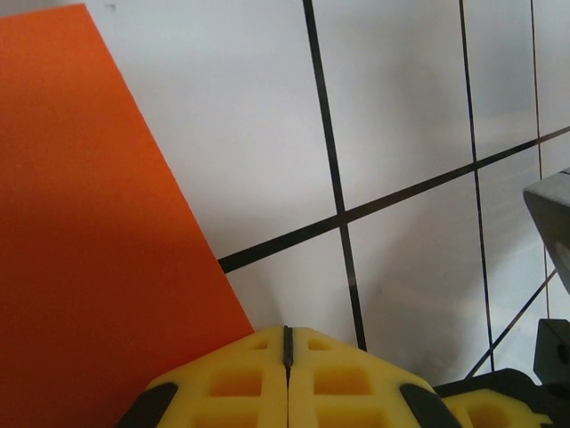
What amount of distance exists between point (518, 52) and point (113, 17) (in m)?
0.23

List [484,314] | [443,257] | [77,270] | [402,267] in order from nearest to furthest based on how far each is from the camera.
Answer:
[77,270]
[402,267]
[443,257]
[484,314]

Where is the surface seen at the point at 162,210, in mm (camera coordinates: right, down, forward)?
(-24, -1, 71)

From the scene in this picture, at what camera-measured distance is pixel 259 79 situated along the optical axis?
9.0 centimetres

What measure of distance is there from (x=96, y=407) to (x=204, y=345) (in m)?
0.02

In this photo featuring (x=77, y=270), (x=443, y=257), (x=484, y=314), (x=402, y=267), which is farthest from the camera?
(x=484, y=314)

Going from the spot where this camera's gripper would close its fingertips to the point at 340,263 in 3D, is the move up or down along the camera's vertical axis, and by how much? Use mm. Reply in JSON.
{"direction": "up", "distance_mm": 19}

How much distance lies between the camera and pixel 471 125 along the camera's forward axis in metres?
0.17

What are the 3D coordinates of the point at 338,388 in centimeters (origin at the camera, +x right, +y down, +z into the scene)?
(1.2, 3.6, 7.3)

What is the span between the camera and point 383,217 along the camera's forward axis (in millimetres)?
125

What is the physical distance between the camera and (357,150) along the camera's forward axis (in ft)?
0.38

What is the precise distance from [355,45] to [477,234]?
0.380ft

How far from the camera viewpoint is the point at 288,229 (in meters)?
0.10

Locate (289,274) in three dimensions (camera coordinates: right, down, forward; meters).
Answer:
(0.002, 0.016, 0.099)

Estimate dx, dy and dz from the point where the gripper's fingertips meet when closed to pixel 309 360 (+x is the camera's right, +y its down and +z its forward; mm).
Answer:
(4, -4, -21)

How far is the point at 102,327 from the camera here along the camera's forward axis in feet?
0.21

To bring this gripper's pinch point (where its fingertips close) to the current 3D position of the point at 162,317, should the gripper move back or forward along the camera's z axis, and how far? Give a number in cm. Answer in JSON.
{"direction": "back", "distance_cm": 2.1}

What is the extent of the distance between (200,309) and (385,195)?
0.08 m

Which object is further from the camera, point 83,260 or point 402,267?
point 402,267

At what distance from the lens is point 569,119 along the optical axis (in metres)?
0.28

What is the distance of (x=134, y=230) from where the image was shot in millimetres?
68

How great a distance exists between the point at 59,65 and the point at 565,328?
166 mm

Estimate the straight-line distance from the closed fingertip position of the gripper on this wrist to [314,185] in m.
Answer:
0.04

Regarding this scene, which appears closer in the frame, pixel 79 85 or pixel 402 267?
pixel 79 85

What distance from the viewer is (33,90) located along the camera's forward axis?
0.06m

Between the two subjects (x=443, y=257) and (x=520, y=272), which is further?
(x=520, y=272)
